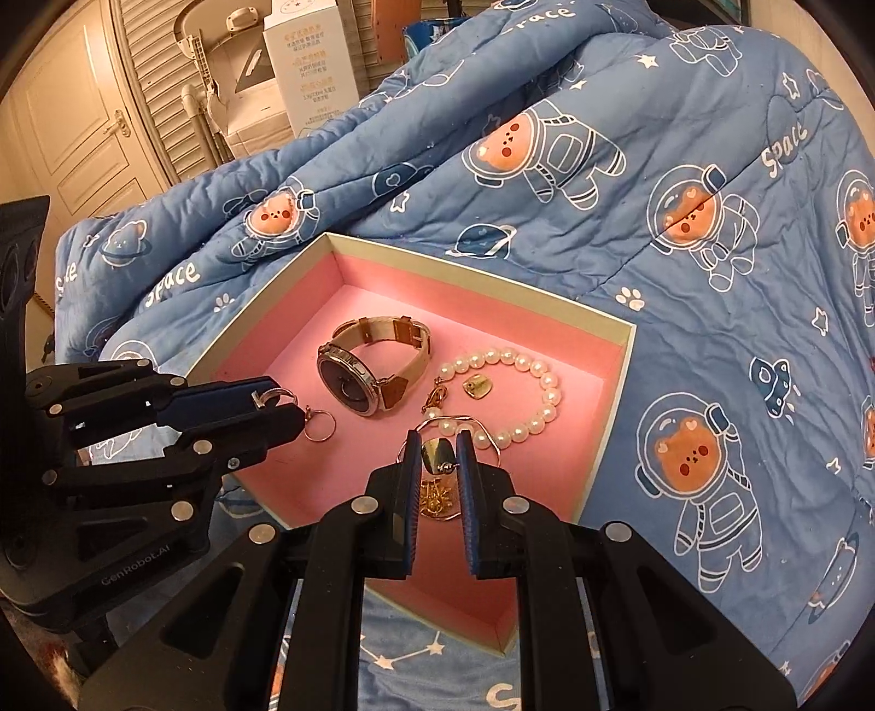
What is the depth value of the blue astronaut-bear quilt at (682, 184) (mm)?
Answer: Close to 165 mm.
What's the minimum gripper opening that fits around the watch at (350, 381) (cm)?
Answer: Somewhere near 6.2 cm.
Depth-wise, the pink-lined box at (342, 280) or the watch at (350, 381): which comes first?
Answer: Looks like the watch.
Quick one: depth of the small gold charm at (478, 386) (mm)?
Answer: Close to 183 mm.
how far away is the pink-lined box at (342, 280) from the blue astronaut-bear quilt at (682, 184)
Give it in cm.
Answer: I'd say 26.2 cm.
